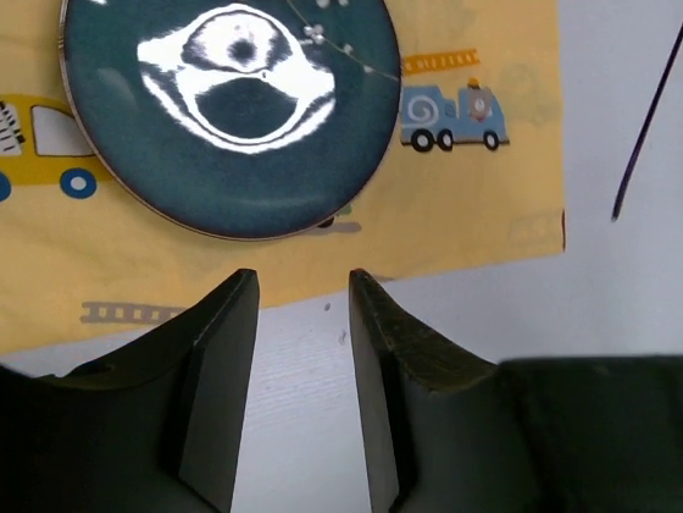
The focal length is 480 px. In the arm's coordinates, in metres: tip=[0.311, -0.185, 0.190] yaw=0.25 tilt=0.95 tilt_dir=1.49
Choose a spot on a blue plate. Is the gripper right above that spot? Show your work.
Blue plate: at (231, 54)
Spot straight below the gripper: (201, 250)
Gap right in the picture ≈ 0.019 m
Gap up in the picture ≈ 0.125 m
Picture right, in the arm's axes = (cos(yaw), sin(yaw)) = (cos(0.25), sin(0.25)) = (0.969, 0.247)
Picture up, in the arm's axes = (-sin(yaw), cos(yaw)) = (-0.247, 0.969)
Move = gap right × picture right + gap up × picture up = 0.019 × (0.969, 0.247) + 0.125 × (-0.247, 0.969) = (-0.012, 0.126) m
New position = tip + move = (0.311, -0.185) + (-0.012, 0.126) = (0.299, -0.059) m
Length of the move = √((-0.012)² + 0.126²) = 0.127 m
Lined up (within 0.02 m)? 0.127 ≥ 0.02, so no
